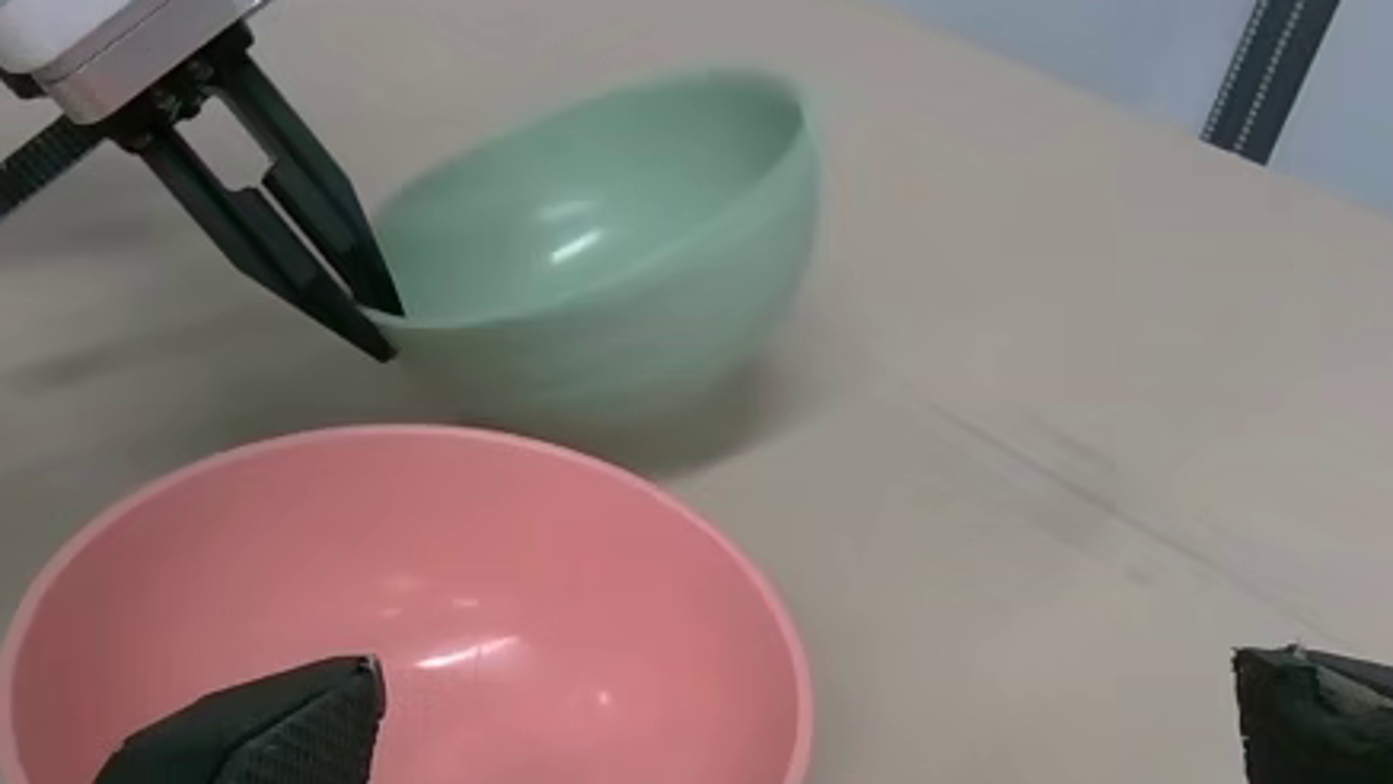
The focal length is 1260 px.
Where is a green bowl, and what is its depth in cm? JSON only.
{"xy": [511, 240], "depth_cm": 38.3}
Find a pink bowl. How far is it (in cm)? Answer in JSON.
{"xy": [591, 756], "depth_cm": 26.9}
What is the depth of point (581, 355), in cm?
31.1
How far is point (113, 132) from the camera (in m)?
0.280
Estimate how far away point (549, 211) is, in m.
0.390
